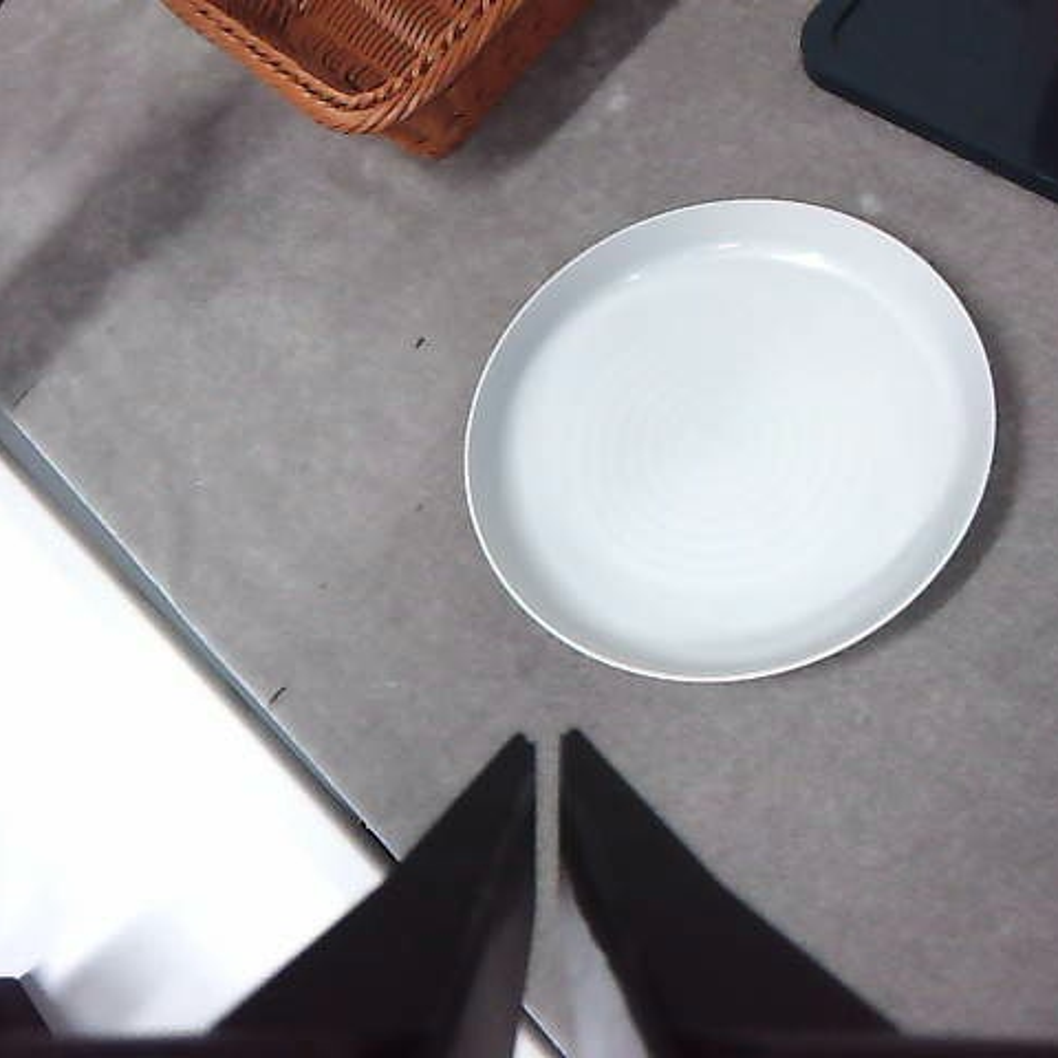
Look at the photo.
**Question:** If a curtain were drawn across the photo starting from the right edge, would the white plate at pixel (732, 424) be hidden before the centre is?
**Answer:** yes

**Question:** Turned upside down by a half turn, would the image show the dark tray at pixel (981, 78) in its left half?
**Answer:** yes

